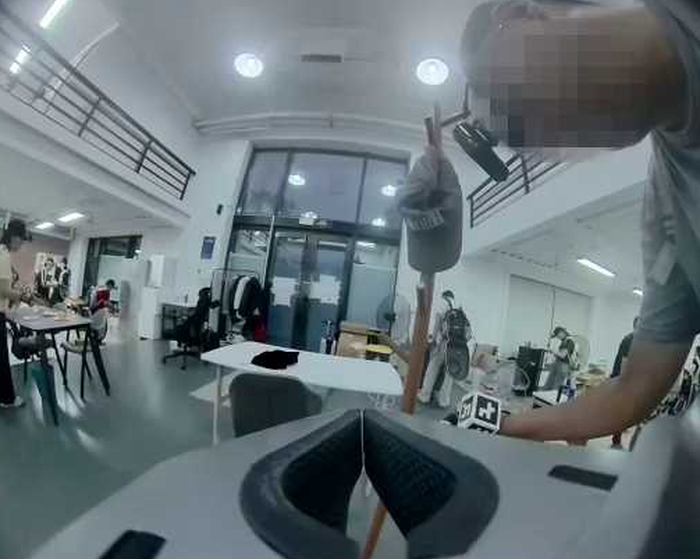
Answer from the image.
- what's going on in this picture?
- a person with a blurred-out face leans in from the right next to a wooden stand with a cap on it, while other people stand or sit around a large room with white tables, chairs and glass doors.
- Which sits in front relative to the camera, the point at (432, 223) or the spot at pixel (276, 142)?
- the point at (432, 223)
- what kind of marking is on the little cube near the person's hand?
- it has bold black and white blocky patterns, like a printed tag marker.
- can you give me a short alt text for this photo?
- a wide-angle gripper view of a bright workspace with tables, people and a cap hanging on a wooden stand.
- Based on this photo, what's the distance between the spot at pixel (448, 123) and the point at (432, 223)?
- 0.35 meters
- For the log: distance between the spot at pixel (265, 237) and the spot at pixel (234, 420)?
- 4.00 meters
- Where along the depth axis is the spot at pixel (265, 237), counting from the camera?
- 4.26 meters
